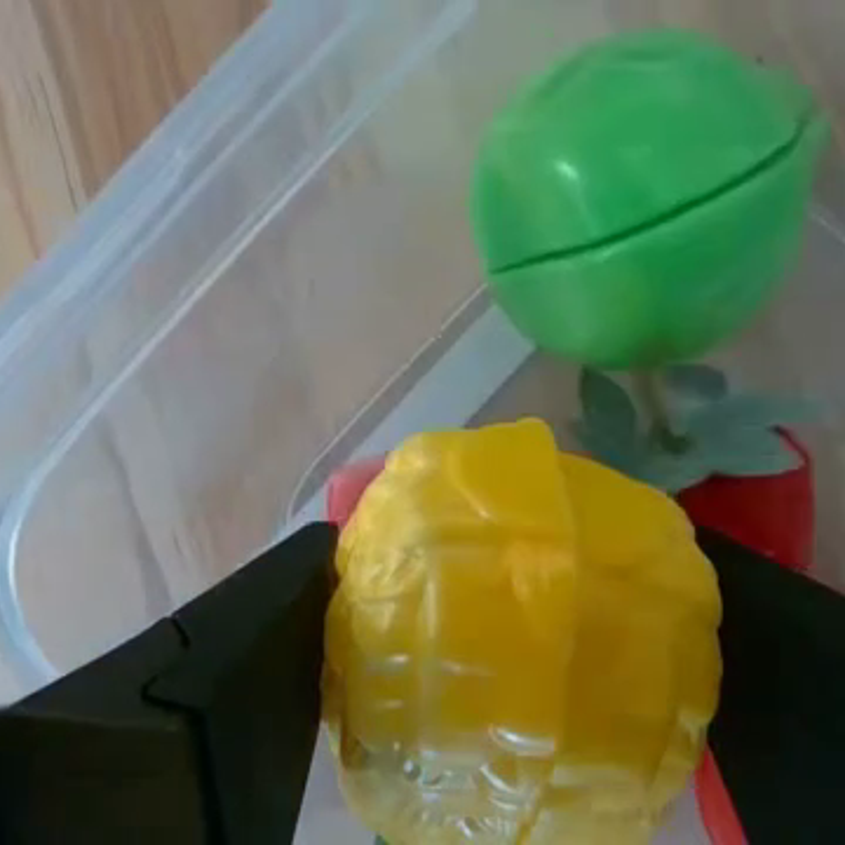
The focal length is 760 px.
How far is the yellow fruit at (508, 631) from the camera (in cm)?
8.3
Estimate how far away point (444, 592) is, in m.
0.077
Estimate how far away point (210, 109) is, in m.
0.155
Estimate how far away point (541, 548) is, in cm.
7.7
